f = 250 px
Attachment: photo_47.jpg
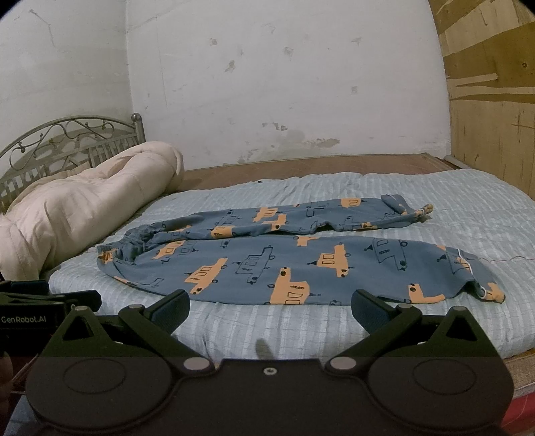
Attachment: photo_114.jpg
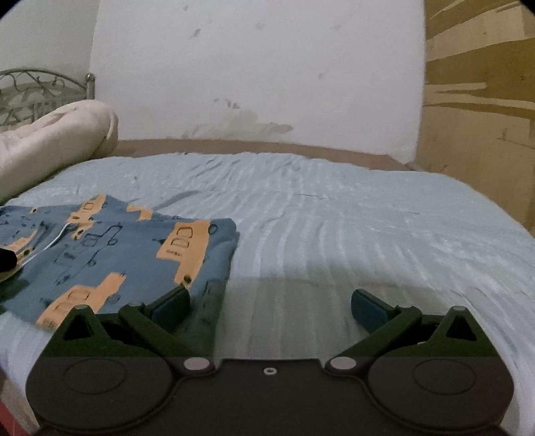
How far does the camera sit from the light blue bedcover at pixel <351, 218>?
31.4 centimetres
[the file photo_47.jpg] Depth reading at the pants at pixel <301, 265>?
33.8 centimetres
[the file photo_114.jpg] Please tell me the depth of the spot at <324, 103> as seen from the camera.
125.7 centimetres
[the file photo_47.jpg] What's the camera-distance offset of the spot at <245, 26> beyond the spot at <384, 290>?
100.3 centimetres
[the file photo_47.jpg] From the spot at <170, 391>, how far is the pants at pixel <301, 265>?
30.2 centimetres
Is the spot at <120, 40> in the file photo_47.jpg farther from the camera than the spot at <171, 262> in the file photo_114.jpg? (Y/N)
Y
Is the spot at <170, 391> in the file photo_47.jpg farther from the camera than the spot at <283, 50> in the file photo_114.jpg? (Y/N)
N
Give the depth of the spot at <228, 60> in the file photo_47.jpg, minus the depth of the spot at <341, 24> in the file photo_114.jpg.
38.5 centimetres
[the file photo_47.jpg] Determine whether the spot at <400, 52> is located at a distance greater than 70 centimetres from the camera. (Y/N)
Y
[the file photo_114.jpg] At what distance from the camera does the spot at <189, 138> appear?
146.4 centimetres
